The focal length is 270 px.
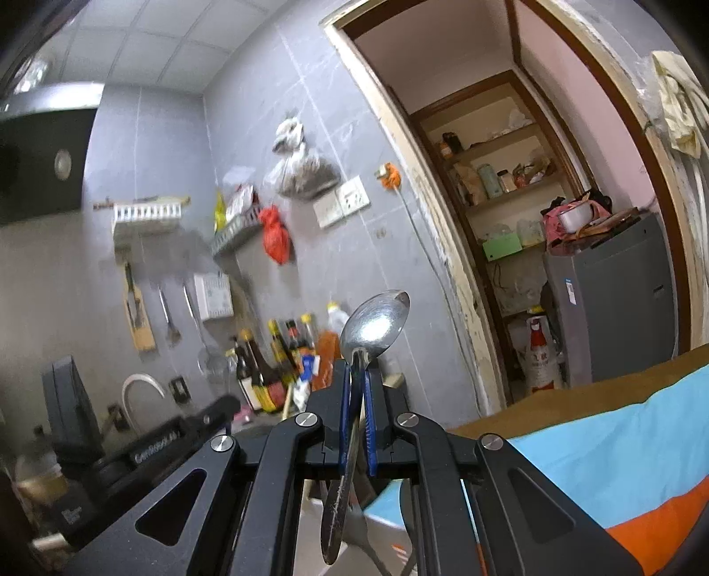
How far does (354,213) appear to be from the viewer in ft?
2.353

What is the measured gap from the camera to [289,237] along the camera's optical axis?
0.838m

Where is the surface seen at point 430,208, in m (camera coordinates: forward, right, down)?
(0.616, 0.192, -0.210)

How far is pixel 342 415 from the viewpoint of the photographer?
3.19 inches

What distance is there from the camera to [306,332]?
85.8cm

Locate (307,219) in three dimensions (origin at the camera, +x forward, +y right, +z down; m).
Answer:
(0.802, -0.135, -0.233)

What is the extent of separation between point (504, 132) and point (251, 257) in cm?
176.8

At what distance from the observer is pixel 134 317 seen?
2.082 ft

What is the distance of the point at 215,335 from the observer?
85.8 centimetres

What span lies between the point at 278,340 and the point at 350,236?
0.396m

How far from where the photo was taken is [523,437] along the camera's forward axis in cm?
24.8

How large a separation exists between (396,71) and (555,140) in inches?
50.24

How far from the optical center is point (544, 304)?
129.0 centimetres

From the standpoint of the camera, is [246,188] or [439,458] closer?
[439,458]

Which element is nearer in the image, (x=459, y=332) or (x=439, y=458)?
(x=439, y=458)

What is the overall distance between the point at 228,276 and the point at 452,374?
2.625 ft

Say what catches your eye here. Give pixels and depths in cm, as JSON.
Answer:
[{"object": "steel spoon", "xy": [377, 323], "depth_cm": 11.6}]

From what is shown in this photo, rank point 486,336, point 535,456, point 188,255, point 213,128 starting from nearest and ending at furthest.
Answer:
1. point 535,456
2. point 486,336
3. point 188,255
4. point 213,128
